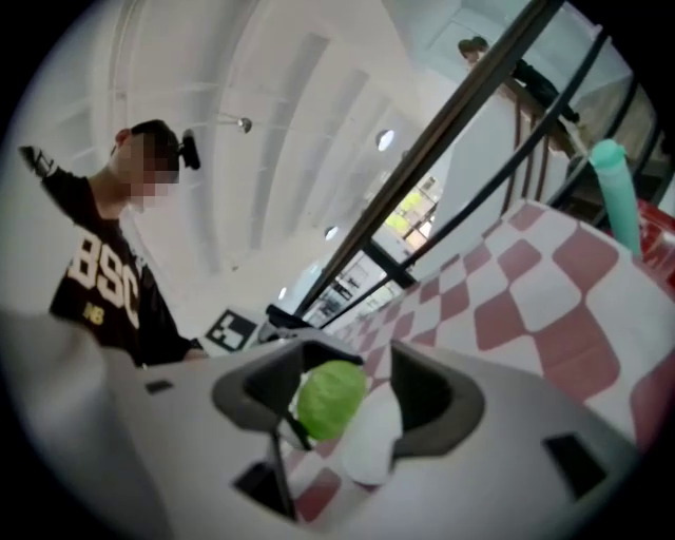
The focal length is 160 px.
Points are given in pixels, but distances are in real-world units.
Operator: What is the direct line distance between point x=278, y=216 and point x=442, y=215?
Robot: 4.46m.
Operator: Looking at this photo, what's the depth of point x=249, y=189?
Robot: 3.15m.
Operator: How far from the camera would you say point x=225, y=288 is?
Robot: 4.62m.
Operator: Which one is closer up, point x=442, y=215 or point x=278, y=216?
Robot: Point x=442, y=215.
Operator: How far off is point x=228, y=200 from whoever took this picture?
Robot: 2.85m.
